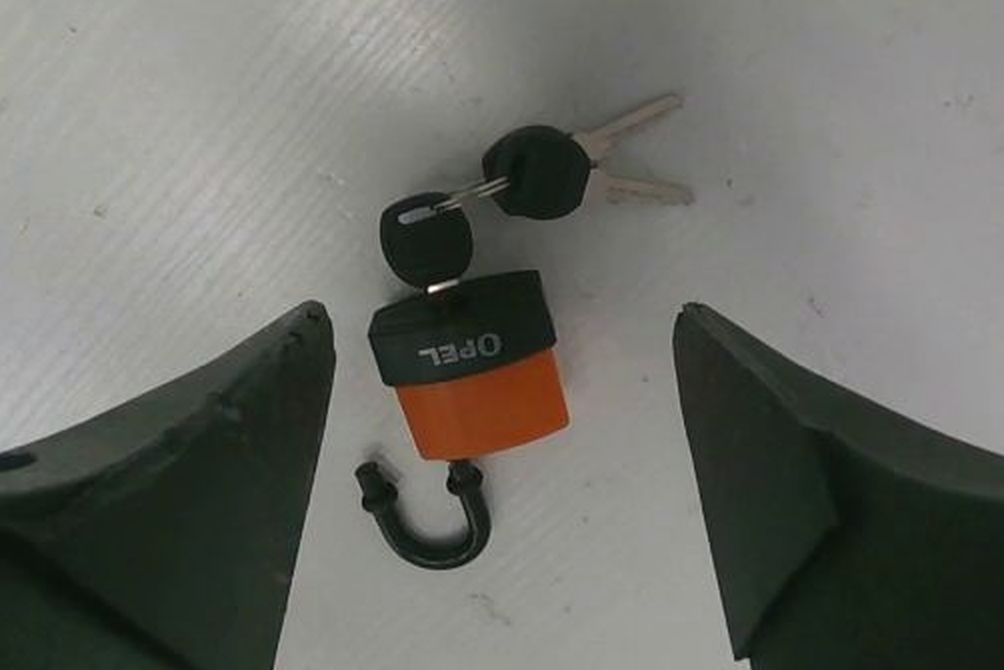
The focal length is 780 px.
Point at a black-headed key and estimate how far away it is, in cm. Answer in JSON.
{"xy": [421, 237], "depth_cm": 19.3}
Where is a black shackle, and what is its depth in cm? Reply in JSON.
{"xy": [435, 559], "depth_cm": 22.7}
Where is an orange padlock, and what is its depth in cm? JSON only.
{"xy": [475, 387], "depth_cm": 19.5}
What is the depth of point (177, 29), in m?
0.194
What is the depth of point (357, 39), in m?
0.196
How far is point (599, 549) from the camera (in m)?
0.233
